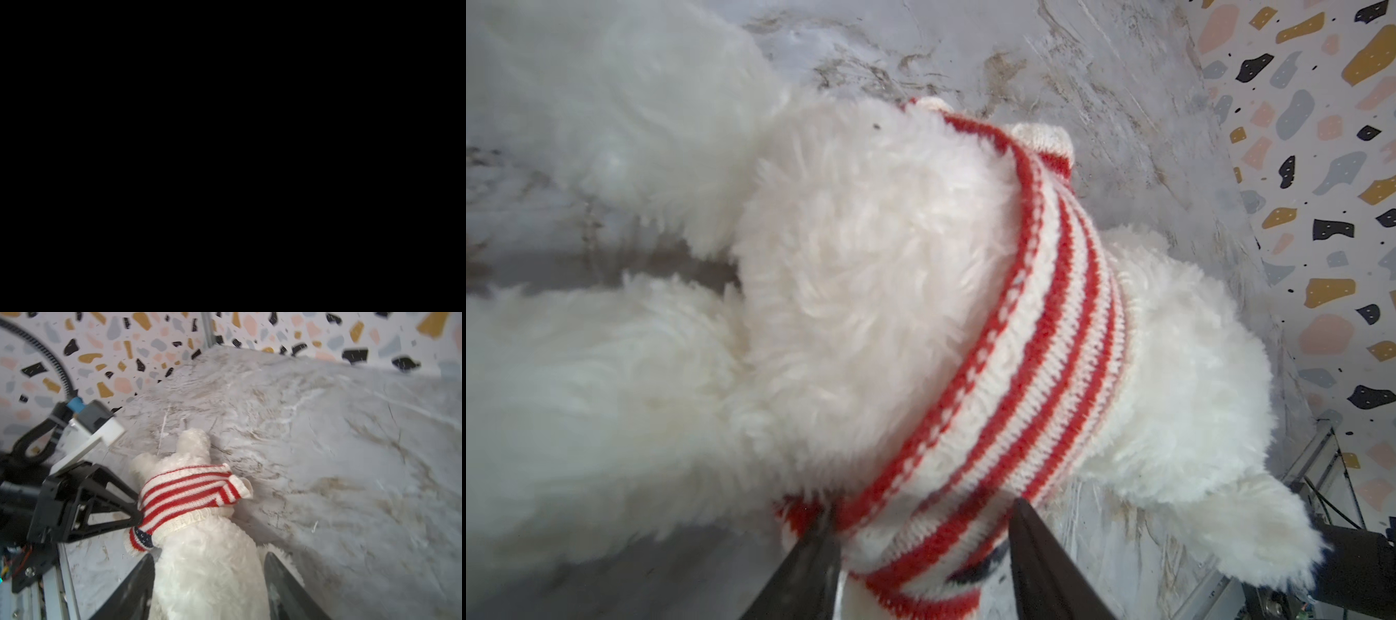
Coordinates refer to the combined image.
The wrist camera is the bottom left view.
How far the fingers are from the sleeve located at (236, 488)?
roughly 13.4cm

